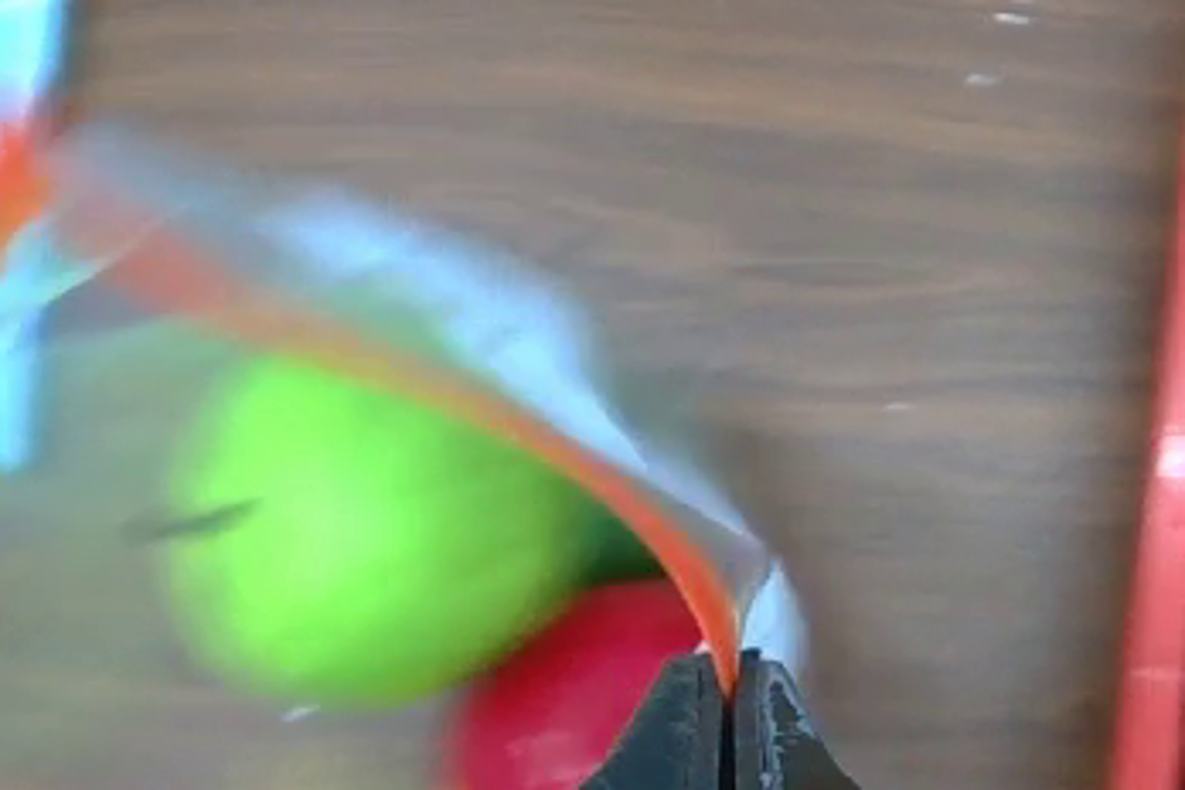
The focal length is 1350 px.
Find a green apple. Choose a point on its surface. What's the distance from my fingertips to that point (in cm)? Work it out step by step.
Where the fingertips would meet: pixel (729, 686), depth ~ 14.9 cm
Green apple: pixel (362, 546), depth ~ 26.1 cm
Ahead = object depth - fingertip depth = 26.1 - 14.9 = 11.2 cm
Right of the fingertips ~ -7.2 cm
Down from the fingertips ~ -1.4 cm
Total distance = sqrt(ahead**2 + right**2 + down**2) = sqrt(11.2**2 + (-7.2)**2 + (-1.4)**2) = 13.4 cm
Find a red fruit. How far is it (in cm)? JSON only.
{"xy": [536, 727], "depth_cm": 29.2}
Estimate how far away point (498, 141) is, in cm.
41.3
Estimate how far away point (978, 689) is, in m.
0.381
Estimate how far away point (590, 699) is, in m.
0.292
